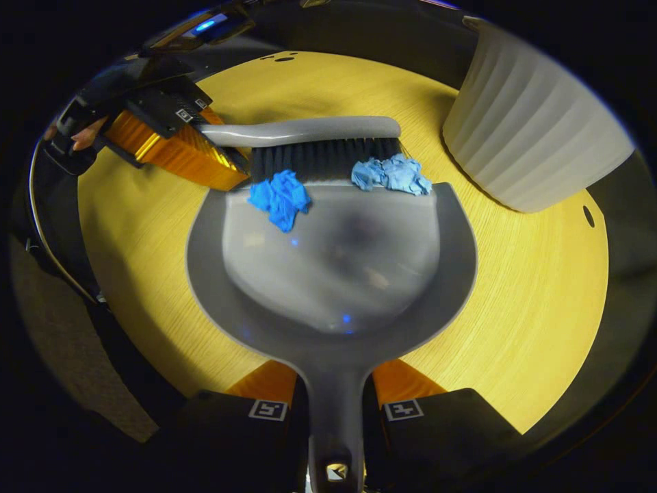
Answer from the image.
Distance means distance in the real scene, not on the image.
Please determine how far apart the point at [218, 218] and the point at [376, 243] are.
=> about 138 mm
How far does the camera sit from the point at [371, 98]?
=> about 264 mm
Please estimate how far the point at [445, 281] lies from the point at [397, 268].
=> about 41 mm
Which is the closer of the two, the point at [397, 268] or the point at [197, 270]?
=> the point at [197, 270]
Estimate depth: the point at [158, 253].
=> about 182 mm
